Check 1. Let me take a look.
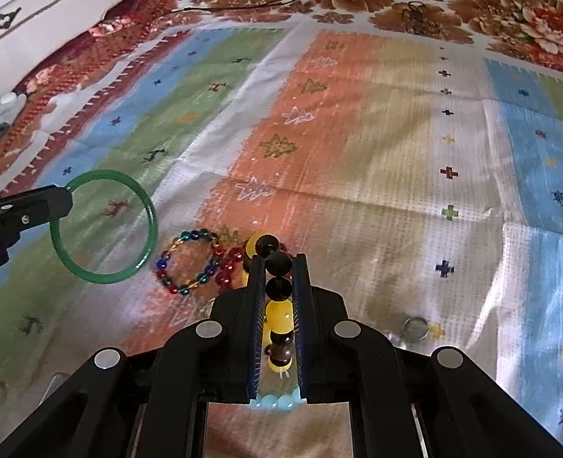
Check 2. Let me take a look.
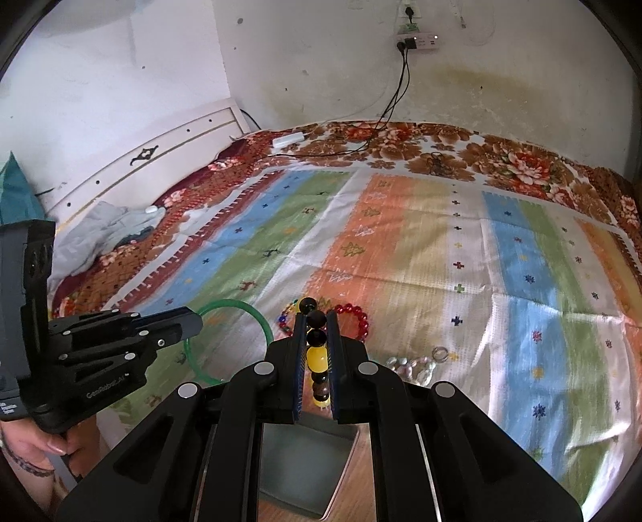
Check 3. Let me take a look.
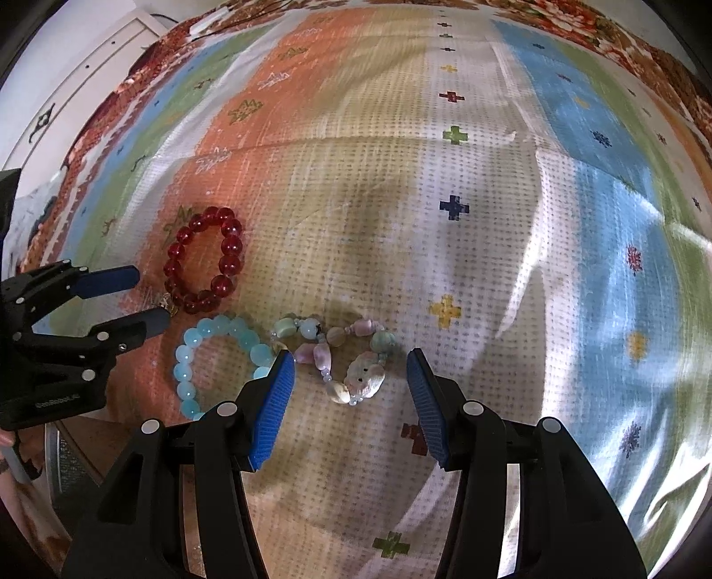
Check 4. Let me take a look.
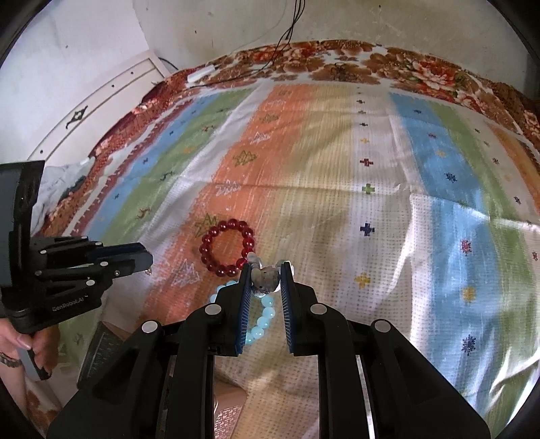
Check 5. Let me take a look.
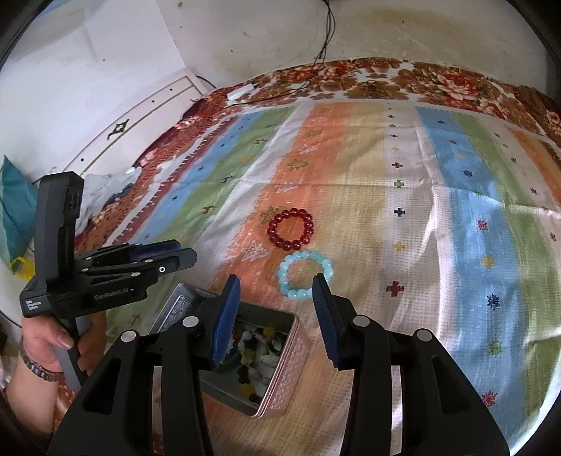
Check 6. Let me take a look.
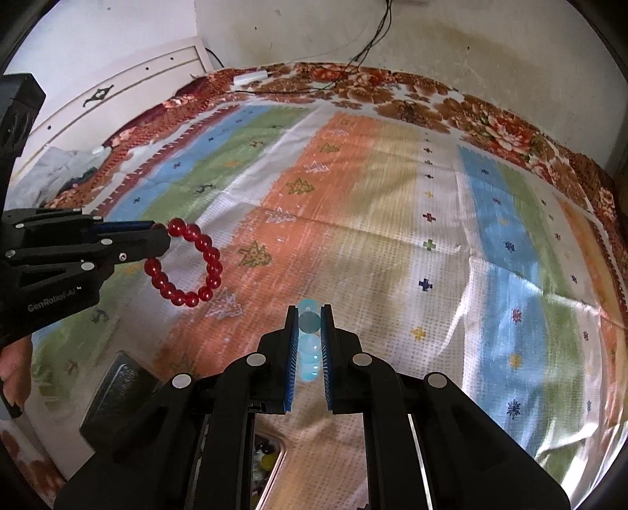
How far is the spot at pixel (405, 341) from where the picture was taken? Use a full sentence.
The photo places the spot at pixel (405, 341) at a depth of 8.2 in.
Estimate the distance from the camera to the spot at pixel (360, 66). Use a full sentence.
The z-distance from the camera to the spot at pixel (360, 66) is 28.5 in.
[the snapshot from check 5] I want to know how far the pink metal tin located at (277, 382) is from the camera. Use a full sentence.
The camera is separated from the pink metal tin located at (277, 382) by 5.1 in.
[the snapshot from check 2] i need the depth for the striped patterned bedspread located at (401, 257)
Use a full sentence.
The scene depth at the striped patterned bedspread located at (401, 257) is 16.3 in.
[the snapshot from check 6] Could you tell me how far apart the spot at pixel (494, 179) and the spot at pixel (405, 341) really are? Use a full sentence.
The real-world distance between the spot at pixel (494, 179) and the spot at pixel (405, 341) is approximately 17.4 in.
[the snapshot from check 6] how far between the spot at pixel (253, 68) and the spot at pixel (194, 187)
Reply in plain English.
Straight-line distance, the spot at pixel (253, 68) to the spot at pixel (194, 187): 35.1 in.
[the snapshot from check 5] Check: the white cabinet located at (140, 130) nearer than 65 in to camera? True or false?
True.
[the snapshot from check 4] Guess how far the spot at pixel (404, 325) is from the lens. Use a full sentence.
Measured from the camera, the spot at pixel (404, 325) is 5.5 in away.
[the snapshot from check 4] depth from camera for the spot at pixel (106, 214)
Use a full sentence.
Looking through the camera, the spot at pixel (106, 214) is about 13.4 in away.
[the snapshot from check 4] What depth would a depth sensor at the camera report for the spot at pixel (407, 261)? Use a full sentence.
The distance between the lens and the spot at pixel (407, 261) is 7.0 in.
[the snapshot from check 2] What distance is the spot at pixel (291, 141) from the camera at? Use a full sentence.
Along the camera's viewing axis, the spot at pixel (291, 141) is 39.5 in out.
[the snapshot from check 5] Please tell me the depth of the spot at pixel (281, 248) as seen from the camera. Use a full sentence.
The estimated depth of the spot at pixel (281, 248) from the camera is 11.8 in.
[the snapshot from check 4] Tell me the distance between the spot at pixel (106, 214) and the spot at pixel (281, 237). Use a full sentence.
The spot at pixel (106, 214) and the spot at pixel (281, 237) are 14.8 in apart.
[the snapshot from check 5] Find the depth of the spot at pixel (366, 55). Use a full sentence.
Judging by eye, the spot at pixel (366, 55) is 26.7 in from the camera.
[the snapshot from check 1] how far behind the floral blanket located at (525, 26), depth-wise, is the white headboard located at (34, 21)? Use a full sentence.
The depth of the white headboard located at (34, 21) exceeds that of the floral blanket located at (525, 26) by 4.8 in.
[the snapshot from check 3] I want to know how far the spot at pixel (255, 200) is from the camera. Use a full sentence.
Measured from the camera, the spot at pixel (255, 200) is 6.7 in away.
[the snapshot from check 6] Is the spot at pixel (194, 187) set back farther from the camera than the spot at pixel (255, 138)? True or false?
False.
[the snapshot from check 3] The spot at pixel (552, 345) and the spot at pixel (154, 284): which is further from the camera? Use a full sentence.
Comparing how far the spot at pixel (552, 345) and the spot at pixel (154, 284) are from the camera, the farther is the spot at pixel (154, 284).
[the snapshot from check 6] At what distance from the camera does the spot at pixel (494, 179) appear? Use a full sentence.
Relative to the camera, the spot at pixel (494, 179) sits at a depth of 15.7 in.
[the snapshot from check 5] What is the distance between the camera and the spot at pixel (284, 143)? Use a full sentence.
From the lens, the spot at pixel (284, 143) is about 19.4 in away.
